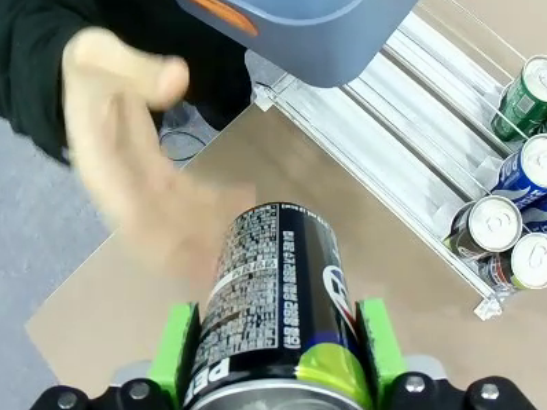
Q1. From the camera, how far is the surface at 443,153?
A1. About 0.560 m.

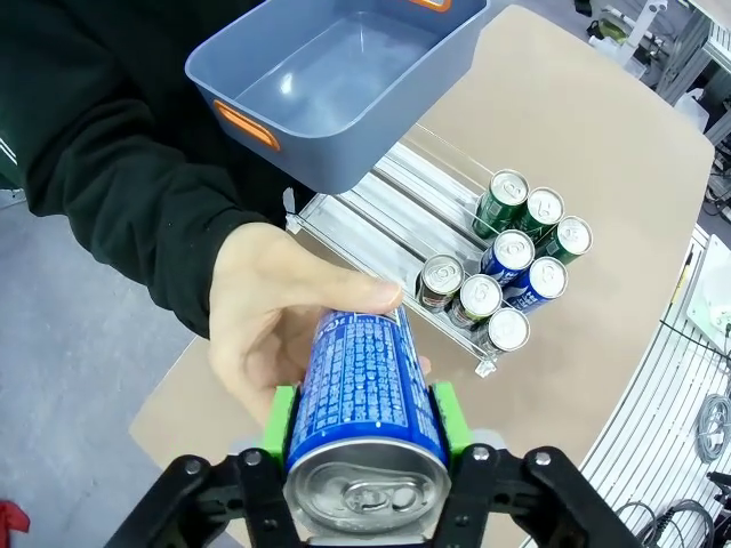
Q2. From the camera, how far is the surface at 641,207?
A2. About 0.639 m.

